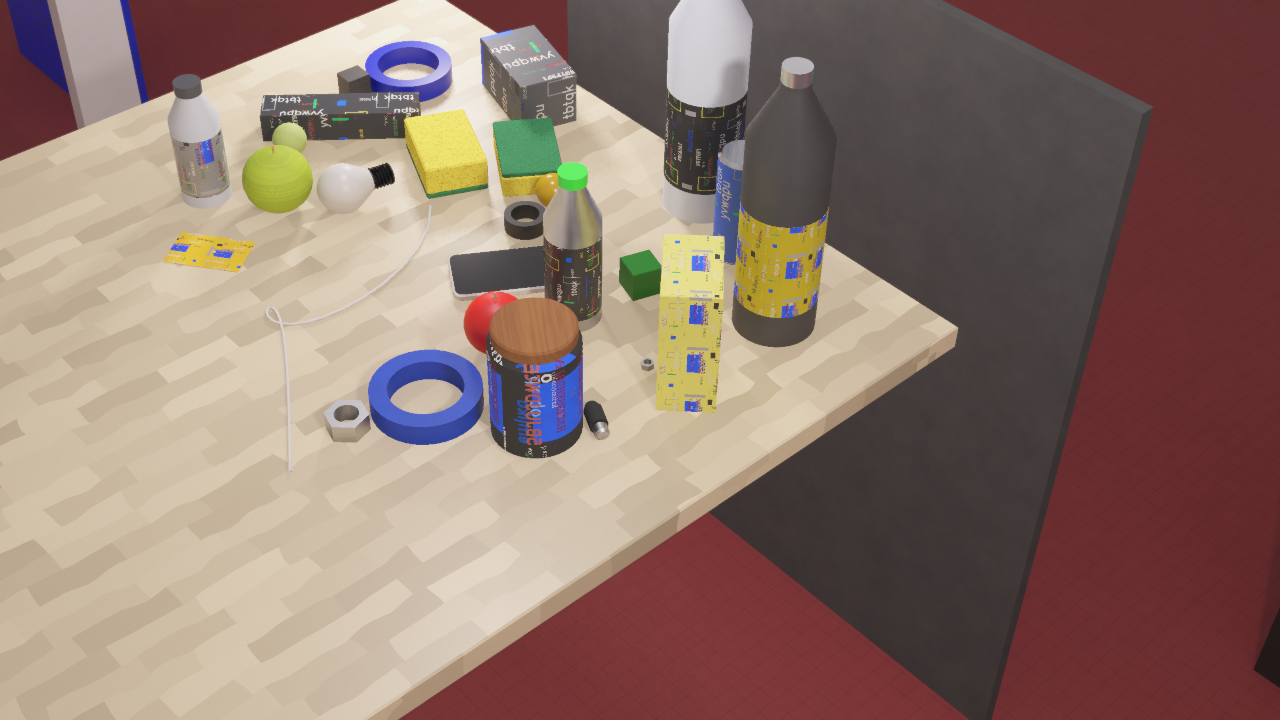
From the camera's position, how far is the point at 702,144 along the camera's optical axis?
1832mm

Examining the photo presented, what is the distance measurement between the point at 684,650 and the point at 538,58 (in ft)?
3.37

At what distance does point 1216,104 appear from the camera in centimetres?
381.5

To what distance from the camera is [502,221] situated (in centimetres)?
189.9

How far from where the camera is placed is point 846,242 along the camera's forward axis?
2.26 metres

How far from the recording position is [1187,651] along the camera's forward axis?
2645 millimetres

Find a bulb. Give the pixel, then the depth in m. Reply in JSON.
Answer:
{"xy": [351, 185], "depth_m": 1.866}

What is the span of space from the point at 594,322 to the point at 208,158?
477 millimetres

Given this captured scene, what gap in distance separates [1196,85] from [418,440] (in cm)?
278.5

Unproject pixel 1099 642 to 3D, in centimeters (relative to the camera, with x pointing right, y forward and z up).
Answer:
(72.2, 265.5, -44.4)

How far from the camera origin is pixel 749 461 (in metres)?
1.62

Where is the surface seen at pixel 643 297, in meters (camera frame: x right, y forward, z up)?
(0.004, 1.801, 0.067)

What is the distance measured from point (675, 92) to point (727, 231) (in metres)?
0.16

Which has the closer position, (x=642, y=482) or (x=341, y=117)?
(x=642, y=482)

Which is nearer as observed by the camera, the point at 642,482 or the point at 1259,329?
the point at 642,482

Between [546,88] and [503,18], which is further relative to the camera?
[503,18]

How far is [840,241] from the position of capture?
2269 mm

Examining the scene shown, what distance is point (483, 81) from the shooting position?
210.0 cm
